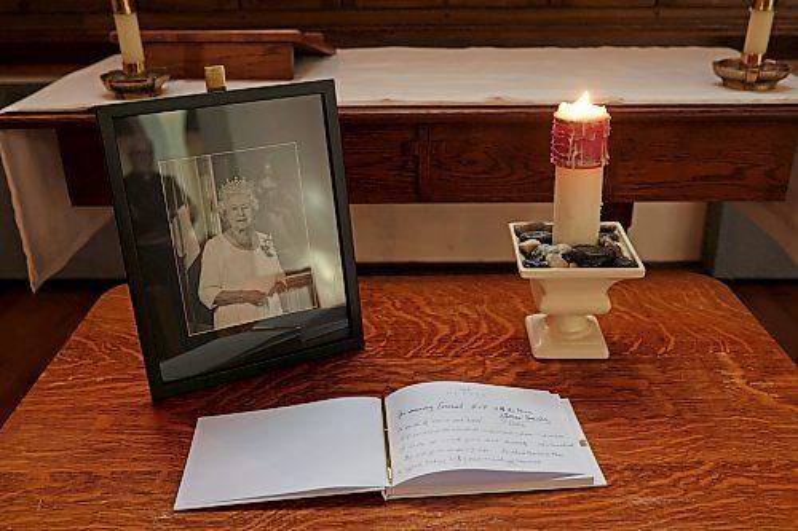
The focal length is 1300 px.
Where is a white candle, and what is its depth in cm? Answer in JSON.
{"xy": [578, 169], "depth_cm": 184.6}
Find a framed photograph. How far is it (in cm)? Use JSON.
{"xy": [232, 232], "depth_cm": 181.2}
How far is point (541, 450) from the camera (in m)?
1.70
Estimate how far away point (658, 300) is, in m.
2.11
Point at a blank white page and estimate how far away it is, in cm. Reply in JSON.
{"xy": [286, 453], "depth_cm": 170.6}
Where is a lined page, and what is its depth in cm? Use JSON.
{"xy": [479, 431], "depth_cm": 171.7}
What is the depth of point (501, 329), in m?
2.02
